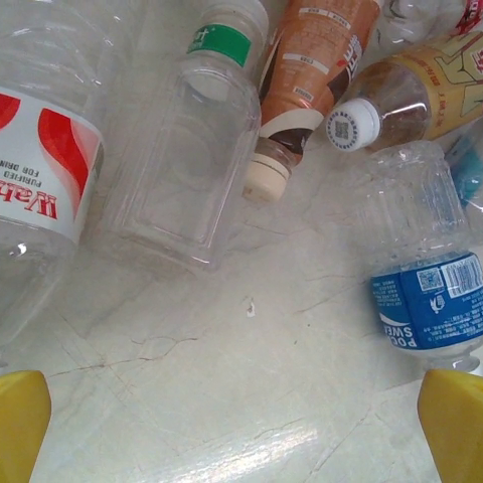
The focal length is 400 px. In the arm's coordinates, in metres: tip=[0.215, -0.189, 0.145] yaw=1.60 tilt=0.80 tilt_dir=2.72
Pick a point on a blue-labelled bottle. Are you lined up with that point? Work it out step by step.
Blue-labelled bottle: at (433, 307)
Spot straight below the gripper: (133, 366)
Error right in the picture ≈ 0.154 m
Error up in the picture ≈ 0.030 m
Picture right, in the arm's axes = (cos(yaw), sin(yaw)) = (cos(1.60), sin(1.60)) = (-0.029, 1.000)
Picture up, in the arm's axes = (-sin(yaw), cos(yaw)) = (-1.000, -0.029)
Move = error right * picture right + error up * picture up = 0.154 * (-0.029, 1.000) + 0.030 * (-1.000, -0.029) = (-0.034, 0.153) m
New position = tip + move = (0.215, -0.189) + (-0.034, 0.153) = (0.181, -0.036) m
Distance to move = sqrt((-0.034)^2 + 0.153^2) = 0.157 m
Lined up (within 0.02 m)? 0.157 >= 0.02, so no
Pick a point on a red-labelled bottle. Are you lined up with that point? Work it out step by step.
Red-labelled bottle: at (0, 191)
Spot straight below the gripper: (133, 366)
Error right in the picture ≈ -0.062 m
Error up in the picture ≈ 0.064 m
Picture right, in the arm's axes = (cos(yaw), sin(yaw)) = (cos(1.60), sin(1.60)) = (-0.029, 1.000)
Picture up, in the arm's axes = (-sin(yaw), cos(yaw)) = (-1.000, -0.029)
Move = error right * picture right + error up * picture up = -0.062 * (-0.029, 1.000) + 0.064 * (-1.000, -0.029) = (-0.062, -0.064) m
New position = tip + move = (0.215, -0.189) + (-0.062, -0.064) = (0.153, -0.253) m
Distance to move = sqrt((-0.062)^2 + (-0.064)^2) = 0.089 m
Lined up (within 0.02 m)? 0.089 >= 0.02, so no
